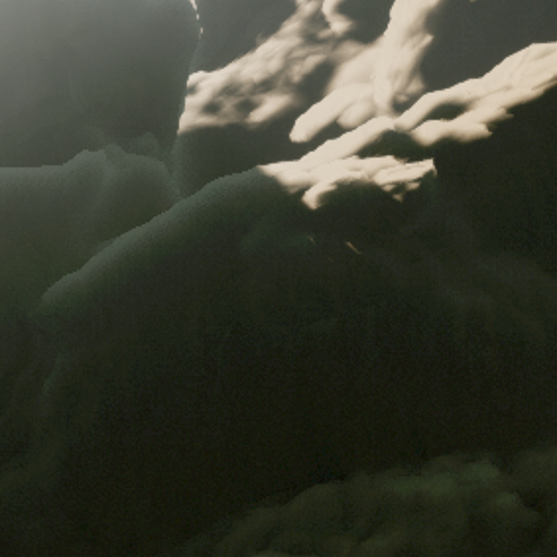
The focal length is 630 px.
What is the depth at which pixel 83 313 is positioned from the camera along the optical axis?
20.7m

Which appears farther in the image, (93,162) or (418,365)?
(93,162)

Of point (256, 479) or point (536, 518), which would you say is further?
point (256, 479)

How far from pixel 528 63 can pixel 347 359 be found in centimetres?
1439

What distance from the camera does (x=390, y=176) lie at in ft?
70.8

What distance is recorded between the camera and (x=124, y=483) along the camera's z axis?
61.5 feet

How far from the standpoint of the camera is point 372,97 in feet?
250

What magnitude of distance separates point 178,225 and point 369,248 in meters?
6.12

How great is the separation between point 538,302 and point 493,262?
1.84 meters

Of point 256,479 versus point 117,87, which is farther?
point 117,87

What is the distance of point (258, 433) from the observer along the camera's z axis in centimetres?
1961

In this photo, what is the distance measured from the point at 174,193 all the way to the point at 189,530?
2151cm

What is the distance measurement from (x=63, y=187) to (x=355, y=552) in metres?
18.6

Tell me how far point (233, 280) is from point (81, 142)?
2341cm

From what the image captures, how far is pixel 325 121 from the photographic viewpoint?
7600cm

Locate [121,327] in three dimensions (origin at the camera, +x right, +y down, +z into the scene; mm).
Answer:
(-5192, 1568, 20378)

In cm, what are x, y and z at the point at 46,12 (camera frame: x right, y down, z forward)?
(-1643, -1897, 4069)

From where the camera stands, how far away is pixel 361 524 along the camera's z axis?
1623cm

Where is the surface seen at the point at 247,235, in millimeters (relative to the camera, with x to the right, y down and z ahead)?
(-1134, -1497, 20999)

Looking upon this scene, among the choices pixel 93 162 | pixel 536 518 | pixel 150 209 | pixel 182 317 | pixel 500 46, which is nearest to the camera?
pixel 536 518

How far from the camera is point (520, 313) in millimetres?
20382

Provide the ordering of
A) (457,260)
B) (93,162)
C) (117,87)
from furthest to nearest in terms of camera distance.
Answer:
(117,87) → (93,162) → (457,260)

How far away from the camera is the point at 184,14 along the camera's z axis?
51059mm
